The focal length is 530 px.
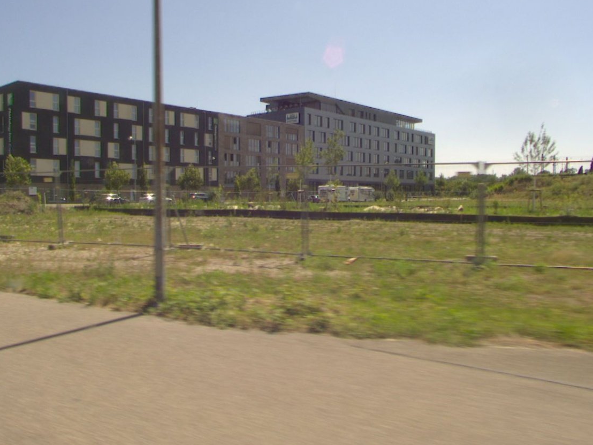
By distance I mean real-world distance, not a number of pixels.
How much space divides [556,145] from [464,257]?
25.1 metres

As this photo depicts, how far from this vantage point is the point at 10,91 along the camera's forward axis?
71.5 meters

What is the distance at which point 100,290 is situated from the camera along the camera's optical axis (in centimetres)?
741

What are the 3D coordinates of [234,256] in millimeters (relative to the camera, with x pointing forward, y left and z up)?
(11743, 1385, -727)

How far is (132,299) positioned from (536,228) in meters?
21.7

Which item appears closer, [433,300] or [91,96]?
[433,300]

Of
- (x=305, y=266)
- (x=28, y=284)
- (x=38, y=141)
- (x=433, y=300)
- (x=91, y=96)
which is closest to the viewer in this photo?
(x=433, y=300)

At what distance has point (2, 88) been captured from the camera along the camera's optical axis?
241 feet

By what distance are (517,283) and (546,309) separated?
2.15 meters

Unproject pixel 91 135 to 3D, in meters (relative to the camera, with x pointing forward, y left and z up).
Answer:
(77.80, 30.79, 12.61)

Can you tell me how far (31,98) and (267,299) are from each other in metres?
75.1

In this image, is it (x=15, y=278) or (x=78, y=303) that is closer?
(x=78, y=303)

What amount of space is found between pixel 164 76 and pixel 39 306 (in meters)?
3.31

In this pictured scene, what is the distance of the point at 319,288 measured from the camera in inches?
304

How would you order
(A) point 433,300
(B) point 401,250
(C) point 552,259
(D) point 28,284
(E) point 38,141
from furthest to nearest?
(E) point 38,141 > (B) point 401,250 > (C) point 552,259 > (D) point 28,284 > (A) point 433,300

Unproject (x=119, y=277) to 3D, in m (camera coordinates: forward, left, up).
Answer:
(8.61, 2.92, -0.86)

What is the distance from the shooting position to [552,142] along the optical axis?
33898 mm

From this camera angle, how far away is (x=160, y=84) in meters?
6.33

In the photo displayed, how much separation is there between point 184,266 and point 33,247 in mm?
5828

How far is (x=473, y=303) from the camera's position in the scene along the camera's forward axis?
252 inches

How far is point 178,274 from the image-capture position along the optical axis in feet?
29.5

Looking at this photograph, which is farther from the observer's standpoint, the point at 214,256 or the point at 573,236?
the point at 573,236

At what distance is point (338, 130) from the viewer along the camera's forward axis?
37.9 m
